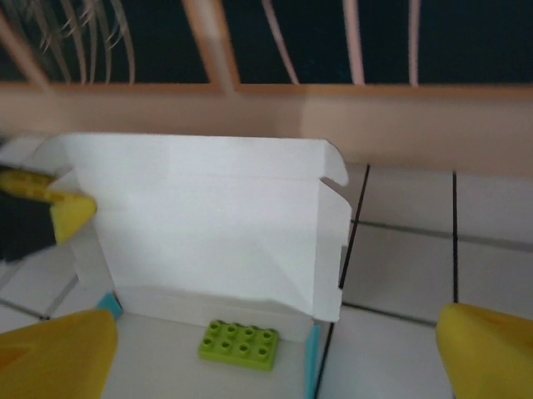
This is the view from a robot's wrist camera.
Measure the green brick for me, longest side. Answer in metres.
0.064 m.
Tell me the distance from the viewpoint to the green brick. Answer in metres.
0.285 m.
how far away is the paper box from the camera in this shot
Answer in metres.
0.257 m.
